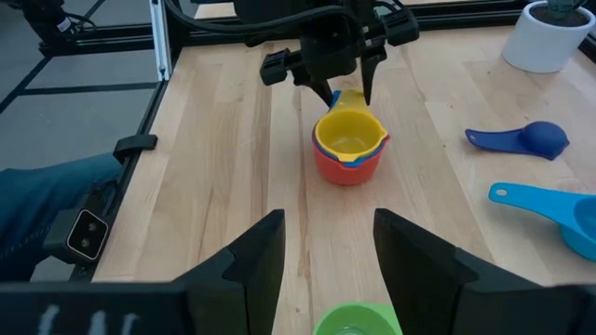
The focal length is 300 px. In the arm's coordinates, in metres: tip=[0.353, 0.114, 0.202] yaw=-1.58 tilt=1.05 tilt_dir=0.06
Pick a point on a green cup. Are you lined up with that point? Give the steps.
Green cup: at (355, 317)
Spot straight below the gripper: below the picture
Gap right in the picture ≈ 0.016 m
Gap up in the picture ≈ 0.008 m
Picture right, in the arm's axes = (cos(yaw), sin(yaw)) = (cos(-1.58), sin(-1.58)) = (-0.009, -1.000)
Picture up, in the arm's axes = (-sin(yaw), cos(yaw)) = (1.000, -0.009)
Move = gap right × picture right + gap up × picture up = 0.016 × (-0.009, -1.000) + 0.008 × (1.000, -0.009) = (0.008, -0.016) m
Goal = tip + move = (0.353, 0.114) + (0.008, -0.016) = (0.361, 0.098) m
Length of the move = √(0.008² + (-0.016)²) = 0.018 m
Lined up (within 0.02 m)? 0.018 < 0.02, so yes
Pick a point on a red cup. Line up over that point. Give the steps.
Red cup: at (345, 176)
Spot straight below the gripper: below the picture
Gap right in the picture ≈ 0.021 m
Gap up in the picture ≈ 0.158 m
Picture right, in the arm's axes = (cos(yaw), sin(yaw)) = (cos(-1.58), sin(-1.58)) = (-0.009, -1.000)
Picture up, in the arm's axes = (-sin(yaw), cos(yaw)) = (1.000, -0.009)
Move = gap right × picture right + gap up × picture up = 0.021 × (-0.009, -1.000) + 0.158 × (1.000, -0.009) = (0.158, -0.022) m
Goal = tip + move = (0.353, 0.114) + (0.158, -0.022) = (0.511, 0.092) m
Length of the move = √(0.158² + (-0.022)²) = 0.160 m
Lined up before the move (within 0.02 m)? 0.160 ≥ 0.02, so no
